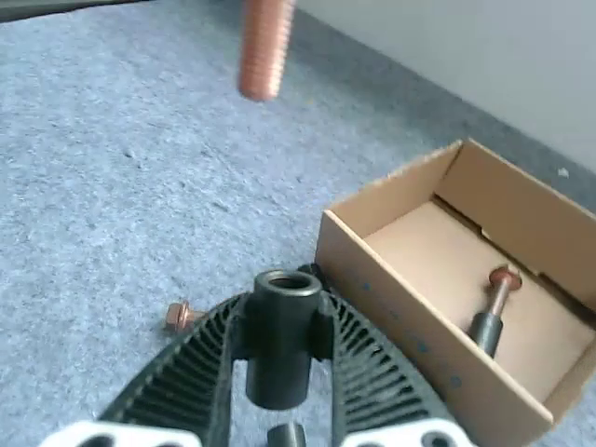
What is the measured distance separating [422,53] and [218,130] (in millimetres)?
280

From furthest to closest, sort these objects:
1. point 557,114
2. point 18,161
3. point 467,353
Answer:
point 557,114, point 18,161, point 467,353

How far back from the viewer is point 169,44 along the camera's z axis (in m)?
0.51

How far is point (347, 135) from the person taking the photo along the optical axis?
1.349ft

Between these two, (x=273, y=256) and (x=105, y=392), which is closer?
(x=105, y=392)

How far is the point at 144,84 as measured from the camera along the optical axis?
435 millimetres

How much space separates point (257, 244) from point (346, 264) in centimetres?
7.5

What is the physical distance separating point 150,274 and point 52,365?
0.07 m

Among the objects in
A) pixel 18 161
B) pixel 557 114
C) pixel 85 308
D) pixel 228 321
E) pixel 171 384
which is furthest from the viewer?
pixel 557 114

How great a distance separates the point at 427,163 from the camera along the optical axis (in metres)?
0.31

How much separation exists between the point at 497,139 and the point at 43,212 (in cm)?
41.3

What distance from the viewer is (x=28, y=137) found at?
352 millimetres

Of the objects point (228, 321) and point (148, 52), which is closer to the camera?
point (228, 321)

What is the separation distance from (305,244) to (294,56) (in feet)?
1.03

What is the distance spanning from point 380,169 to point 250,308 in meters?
0.28

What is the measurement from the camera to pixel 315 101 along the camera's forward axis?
0.45m

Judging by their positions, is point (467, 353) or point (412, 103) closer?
point (467, 353)

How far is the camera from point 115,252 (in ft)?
0.91

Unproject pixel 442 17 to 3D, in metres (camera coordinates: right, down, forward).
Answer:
(0.150, -0.232, 0.474)

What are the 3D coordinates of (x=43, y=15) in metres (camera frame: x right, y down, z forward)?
(-0.337, -0.266, 0.531)

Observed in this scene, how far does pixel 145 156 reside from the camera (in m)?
0.35

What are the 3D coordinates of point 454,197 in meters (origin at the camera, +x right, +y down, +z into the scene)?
(0.117, -0.021, 0.336)

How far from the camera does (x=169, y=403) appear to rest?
0.266 feet
